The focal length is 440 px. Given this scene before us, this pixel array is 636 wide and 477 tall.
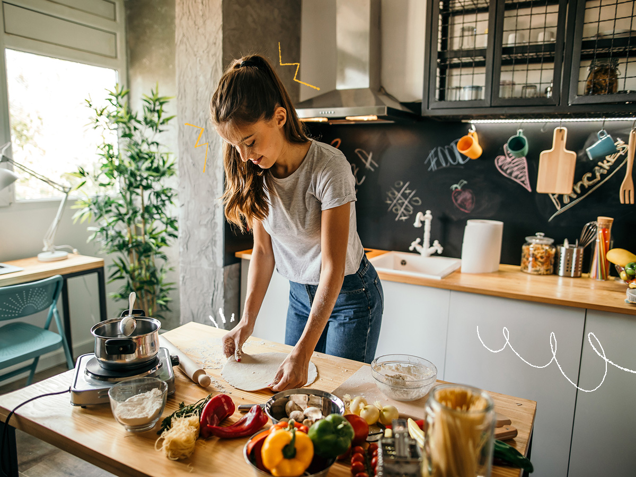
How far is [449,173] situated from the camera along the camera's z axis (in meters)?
2.59

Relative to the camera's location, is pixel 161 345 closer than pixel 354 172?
Yes

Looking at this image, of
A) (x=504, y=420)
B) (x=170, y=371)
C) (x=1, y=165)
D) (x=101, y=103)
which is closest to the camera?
(x=504, y=420)

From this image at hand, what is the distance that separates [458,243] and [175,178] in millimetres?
2002

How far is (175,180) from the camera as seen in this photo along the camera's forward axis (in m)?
3.21

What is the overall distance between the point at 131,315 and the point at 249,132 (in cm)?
55

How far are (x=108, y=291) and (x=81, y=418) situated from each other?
8.90 feet

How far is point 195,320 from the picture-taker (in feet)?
8.59

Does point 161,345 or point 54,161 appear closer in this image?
point 161,345

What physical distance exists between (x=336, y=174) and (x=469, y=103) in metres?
1.25

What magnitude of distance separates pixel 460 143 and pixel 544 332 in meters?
1.09

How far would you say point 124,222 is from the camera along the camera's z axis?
310 centimetres

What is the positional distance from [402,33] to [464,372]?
1.93 metres

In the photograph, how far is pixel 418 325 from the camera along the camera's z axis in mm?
2156

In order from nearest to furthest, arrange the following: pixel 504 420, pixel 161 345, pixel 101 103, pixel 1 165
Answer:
1. pixel 504 420
2. pixel 161 345
3. pixel 1 165
4. pixel 101 103

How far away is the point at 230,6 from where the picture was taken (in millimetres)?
2297

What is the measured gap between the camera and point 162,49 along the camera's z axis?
3.13m

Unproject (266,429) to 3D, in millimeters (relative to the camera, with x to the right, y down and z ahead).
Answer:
(-103, 385, 892)

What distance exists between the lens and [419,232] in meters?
2.72

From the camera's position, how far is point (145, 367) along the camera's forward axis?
1.07 meters

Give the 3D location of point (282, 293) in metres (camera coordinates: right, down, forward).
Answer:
(-0.20, 0.31, 2.48)

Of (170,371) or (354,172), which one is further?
(354,172)

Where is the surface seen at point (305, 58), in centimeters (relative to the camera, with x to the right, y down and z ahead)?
(-8, -118, 290)
